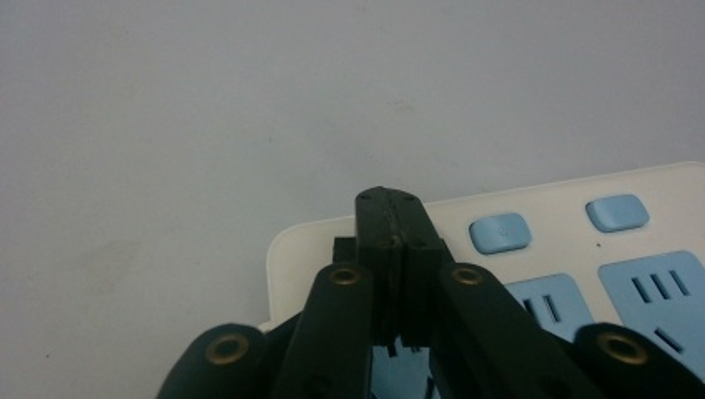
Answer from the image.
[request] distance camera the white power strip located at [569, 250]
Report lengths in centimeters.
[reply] 11.3 cm
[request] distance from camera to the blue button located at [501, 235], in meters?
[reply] 0.113 m
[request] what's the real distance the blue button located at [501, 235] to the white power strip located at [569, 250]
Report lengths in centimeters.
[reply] 2.2 cm
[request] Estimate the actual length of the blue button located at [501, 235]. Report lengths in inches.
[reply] 0.7 in
